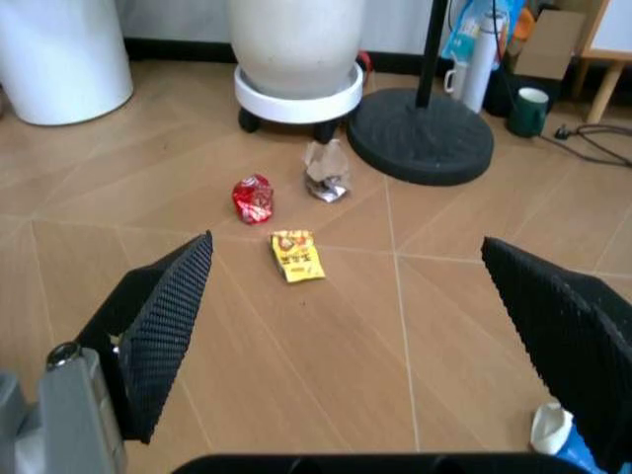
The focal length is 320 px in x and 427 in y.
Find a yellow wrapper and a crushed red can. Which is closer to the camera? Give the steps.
Yellow wrapper: pixel (294, 251), depth: about 62.7 cm
Crushed red can: pixel (253, 192), depth: about 69.9 cm
Comparison: 62.7 < 69.9
Closer to the camera: yellow wrapper
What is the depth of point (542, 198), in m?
0.788
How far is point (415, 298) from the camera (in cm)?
59.5
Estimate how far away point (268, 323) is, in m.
0.556
